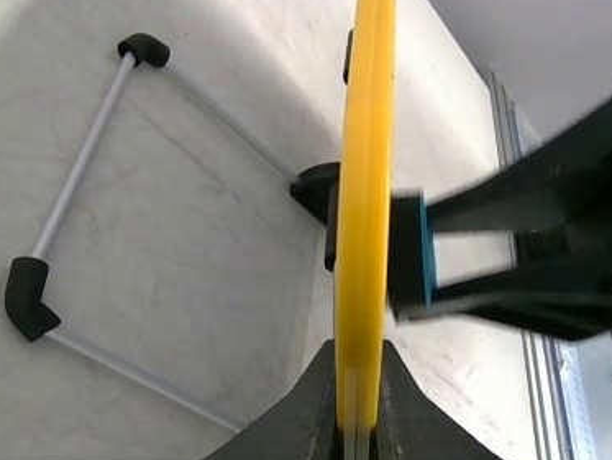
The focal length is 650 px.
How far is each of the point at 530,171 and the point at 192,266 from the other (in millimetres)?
140

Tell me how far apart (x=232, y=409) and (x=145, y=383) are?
0.042 m

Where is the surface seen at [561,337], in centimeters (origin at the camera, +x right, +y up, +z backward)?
(10.1, -4.2, -24.3)

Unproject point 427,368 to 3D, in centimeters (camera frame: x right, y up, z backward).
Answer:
(7.6, -8.6, -39.1)

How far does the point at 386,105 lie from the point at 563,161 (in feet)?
0.465

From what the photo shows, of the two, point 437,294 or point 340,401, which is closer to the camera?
point 340,401

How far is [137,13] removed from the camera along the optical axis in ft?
1.025

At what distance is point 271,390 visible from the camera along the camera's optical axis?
0.917 feet

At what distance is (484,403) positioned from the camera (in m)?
0.436

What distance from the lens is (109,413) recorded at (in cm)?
21.4

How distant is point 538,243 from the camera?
0.262 metres

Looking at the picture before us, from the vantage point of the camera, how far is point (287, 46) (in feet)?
1.380

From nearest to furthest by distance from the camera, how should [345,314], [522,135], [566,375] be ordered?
1. [345,314]
2. [566,375]
3. [522,135]

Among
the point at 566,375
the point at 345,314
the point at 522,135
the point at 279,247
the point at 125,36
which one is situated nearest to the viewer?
the point at 345,314

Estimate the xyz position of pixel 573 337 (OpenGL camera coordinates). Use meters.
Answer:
(0.104, -0.042, -0.240)

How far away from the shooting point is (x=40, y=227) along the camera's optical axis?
0.225m

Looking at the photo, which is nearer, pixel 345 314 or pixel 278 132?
pixel 345 314

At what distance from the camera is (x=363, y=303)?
0.091m

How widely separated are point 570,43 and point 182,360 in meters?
0.758

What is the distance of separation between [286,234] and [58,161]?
125 millimetres

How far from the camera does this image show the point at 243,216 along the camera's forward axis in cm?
31.4

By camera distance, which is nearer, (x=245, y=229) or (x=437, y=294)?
(x=437, y=294)

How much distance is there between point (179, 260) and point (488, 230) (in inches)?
4.91
